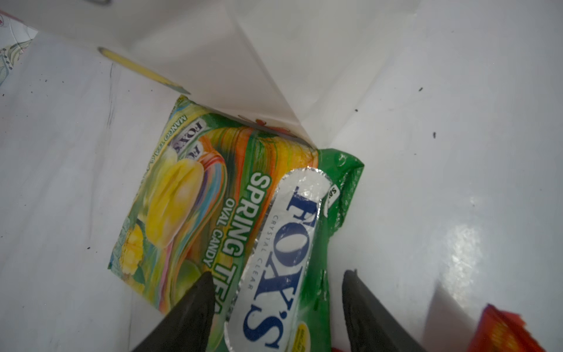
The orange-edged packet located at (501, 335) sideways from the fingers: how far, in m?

Just about 0.084 m right.

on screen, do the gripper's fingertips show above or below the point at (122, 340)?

In the 2D image, the gripper's fingertips are above the point at (122, 340).

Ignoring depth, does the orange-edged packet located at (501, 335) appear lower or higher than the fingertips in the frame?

The orange-edged packet located at (501, 335) is lower in the frame.

